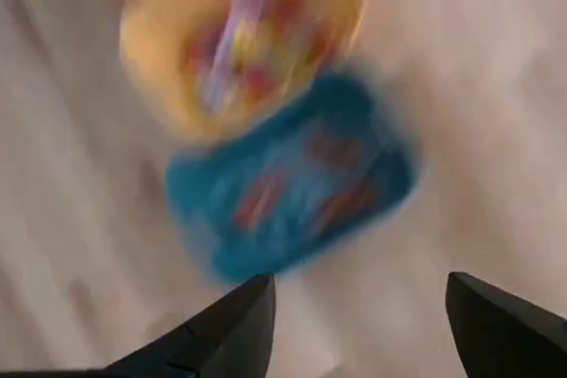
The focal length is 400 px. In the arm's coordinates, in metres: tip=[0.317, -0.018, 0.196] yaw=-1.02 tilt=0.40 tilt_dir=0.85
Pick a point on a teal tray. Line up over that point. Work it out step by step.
Teal tray: at (291, 184)
Spot straight below the gripper: (374, 251)
Error right in the image ≈ -0.065 m
Error up in the image ≈ 0.053 m
Image right, in the arm's axes = (cos(yaw), sin(yaw)) = (cos(-1.02), sin(-1.02)) = (0.523, -0.852)
Image up, in the arm's axes = (-sin(yaw), cos(yaw)) = (0.852, 0.523)
Move = error right × image right + error up × image up = -0.065 × (0.523, -0.852) + 0.053 × (0.852, 0.523) = (0.011, 0.083) m
Target = tip + move = (0.317, -0.018) + (0.011, 0.083) = (0.328, 0.065) m
Distance to move = √(0.011² + 0.083²) = 0.084 m
Lined up before the move (within 0.02 m)? 0.084 ≥ 0.02, so no
